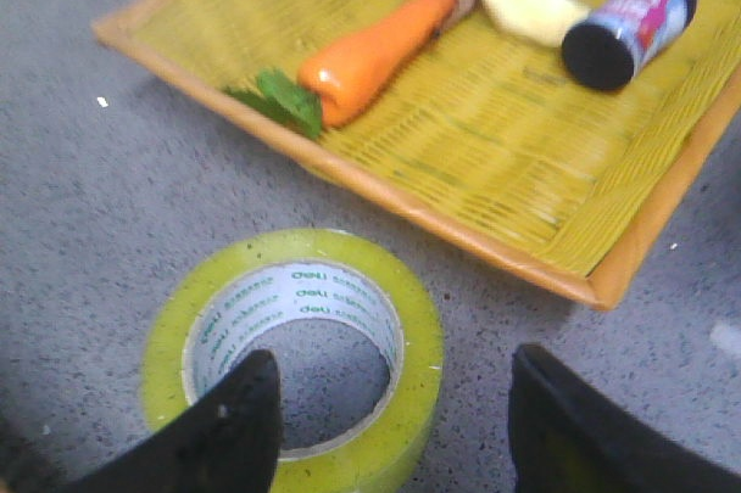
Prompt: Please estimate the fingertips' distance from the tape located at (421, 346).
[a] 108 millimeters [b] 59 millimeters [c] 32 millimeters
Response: a

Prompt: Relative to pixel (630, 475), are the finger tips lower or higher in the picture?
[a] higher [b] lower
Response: a

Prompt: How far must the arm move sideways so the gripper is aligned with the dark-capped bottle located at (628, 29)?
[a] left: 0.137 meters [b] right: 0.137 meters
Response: b

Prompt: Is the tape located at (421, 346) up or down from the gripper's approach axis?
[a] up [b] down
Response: b

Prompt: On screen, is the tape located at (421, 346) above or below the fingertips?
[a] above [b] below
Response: a

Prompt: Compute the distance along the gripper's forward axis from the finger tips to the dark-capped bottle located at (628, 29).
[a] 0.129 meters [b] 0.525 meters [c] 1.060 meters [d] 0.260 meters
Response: d

